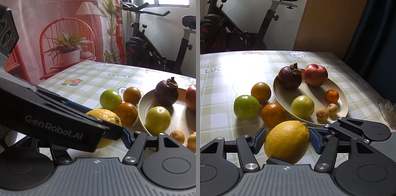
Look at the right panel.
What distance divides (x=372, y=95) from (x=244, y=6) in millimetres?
1362

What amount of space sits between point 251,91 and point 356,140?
0.210 meters

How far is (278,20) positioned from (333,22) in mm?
819

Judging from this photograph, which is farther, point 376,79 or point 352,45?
point 352,45

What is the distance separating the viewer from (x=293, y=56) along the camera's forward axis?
1.537 feet

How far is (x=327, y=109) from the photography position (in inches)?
10.90

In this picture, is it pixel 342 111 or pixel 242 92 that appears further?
pixel 342 111

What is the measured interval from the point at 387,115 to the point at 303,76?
1.074 feet

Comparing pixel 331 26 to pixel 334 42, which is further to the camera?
pixel 334 42

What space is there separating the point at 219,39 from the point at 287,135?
1183 mm

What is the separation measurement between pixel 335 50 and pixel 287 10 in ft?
2.711

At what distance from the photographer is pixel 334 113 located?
0.891ft

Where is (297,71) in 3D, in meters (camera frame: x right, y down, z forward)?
(-0.002, -0.061, 0.273)

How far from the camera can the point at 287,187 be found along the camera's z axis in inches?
1.75

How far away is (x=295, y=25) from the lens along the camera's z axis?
120.6 centimetres

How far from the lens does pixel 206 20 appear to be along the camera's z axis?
2.301 ft

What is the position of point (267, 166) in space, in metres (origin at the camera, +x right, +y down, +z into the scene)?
(-0.016, 0.038, 0.059)

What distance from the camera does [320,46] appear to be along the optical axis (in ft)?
2.167

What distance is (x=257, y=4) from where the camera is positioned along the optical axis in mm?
930

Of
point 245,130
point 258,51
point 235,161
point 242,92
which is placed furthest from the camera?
point 258,51

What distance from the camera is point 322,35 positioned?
0.617 m

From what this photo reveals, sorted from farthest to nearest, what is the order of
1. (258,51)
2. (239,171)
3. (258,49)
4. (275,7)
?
(258,49) → (275,7) → (258,51) → (239,171)

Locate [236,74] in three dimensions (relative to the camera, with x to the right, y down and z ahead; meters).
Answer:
(-0.166, -0.066, 0.302)
